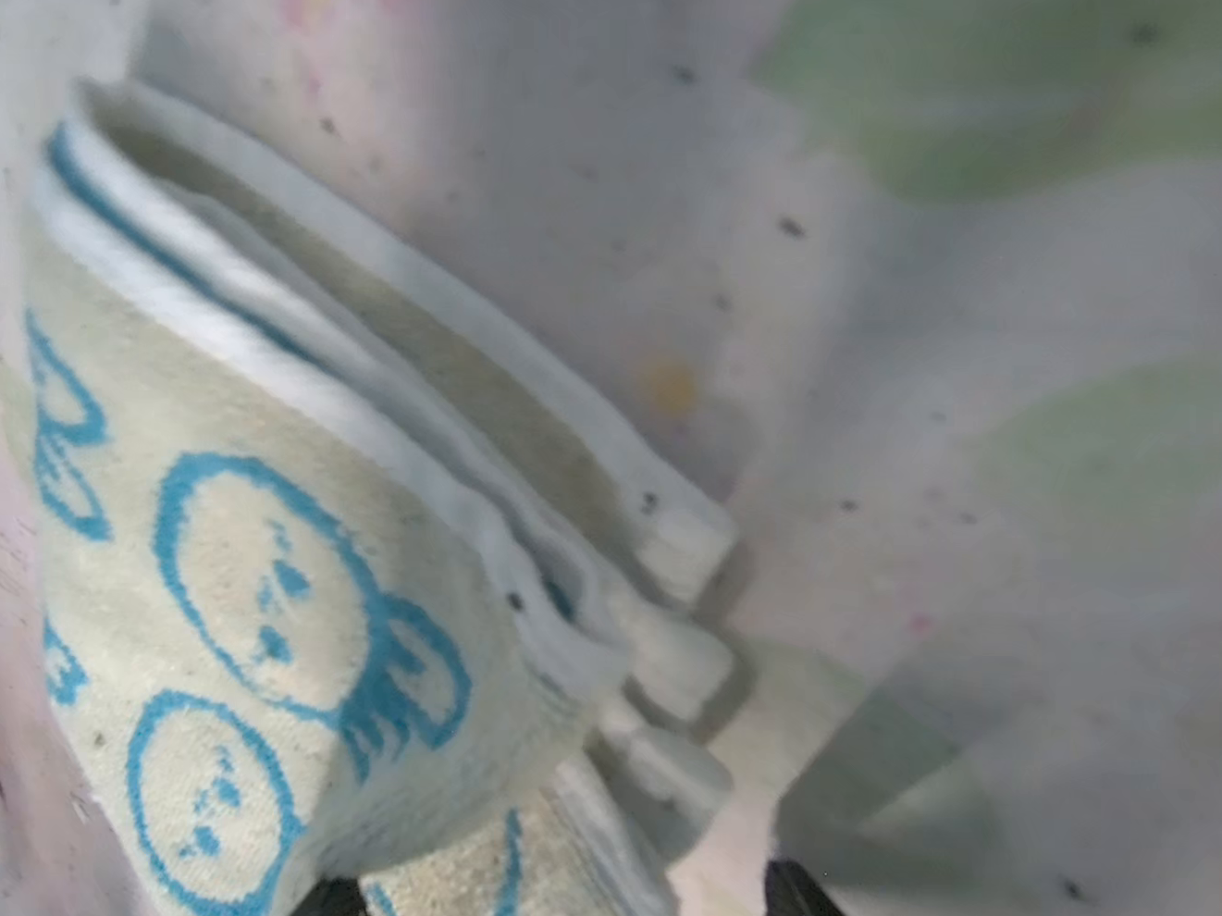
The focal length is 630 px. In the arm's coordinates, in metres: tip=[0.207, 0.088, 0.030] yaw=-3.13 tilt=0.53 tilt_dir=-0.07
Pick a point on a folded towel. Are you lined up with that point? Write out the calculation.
Folded towel: pixel (275, 635)
Spot straight below the gripper: (550, 893)
Gap right in the image ≈ -0.053 m
Gap up in the image ≈ 0.028 m
Image right, in the arm's axes = (cos(yaw), sin(yaw)) = (cos(-3.13), sin(-3.13)) = (-1.000, -0.012)
Image up, in the arm's axes = (-sin(yaw), cos(yaw)) = (0.012, -1.000)
Move = gap right · image right + gap up · image up = -0.053 · (-1.000, -0.012) + 0.028 · (0.012, -1.000) = (0.053, -0.027) m
Target = tip + move = (0.207, 0.088) + (0.053, -0.027) = (0.260, 0.061) m
Distance to move = √(0.053² + (-0.027)²) = 0.059 m
Lined up (within 0.02 m)? 0.059 ≥ 0.02, so no
